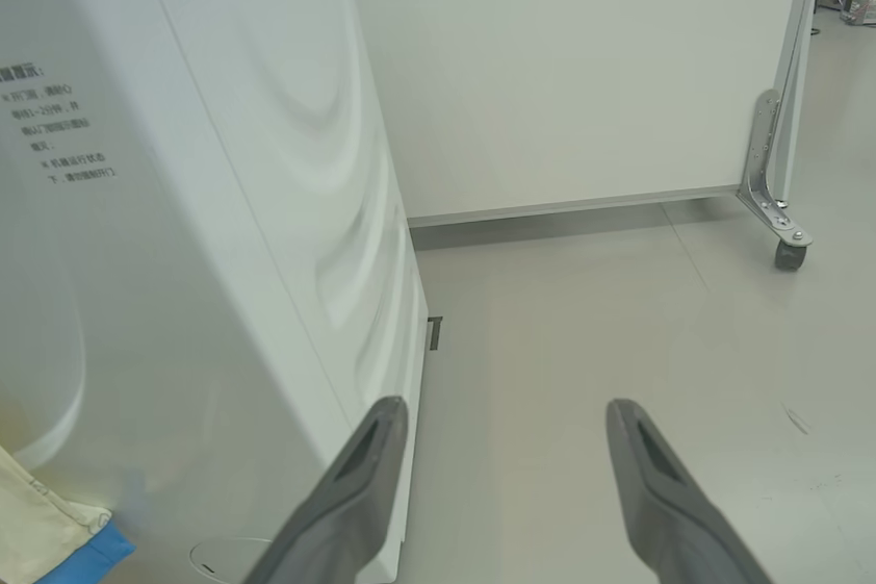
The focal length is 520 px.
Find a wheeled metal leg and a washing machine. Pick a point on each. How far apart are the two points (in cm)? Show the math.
Wheeled metal leg: pixel (794, 239), depth ≈ 77.8 cm
Washing machine: pixel (109, 149), depth ≈ 19.4 cm
Offset across the image ≈ 62.3 cm
Depth offset = 77.8 − 19.4 = 58.4 cm
Straight-line distance = √(offset across the image² + depth offset²) = √(62.3² + 58.4²) = 85.4 cm
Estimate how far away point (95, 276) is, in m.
0.231
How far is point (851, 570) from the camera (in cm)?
46.0
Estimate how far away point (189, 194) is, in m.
0.214
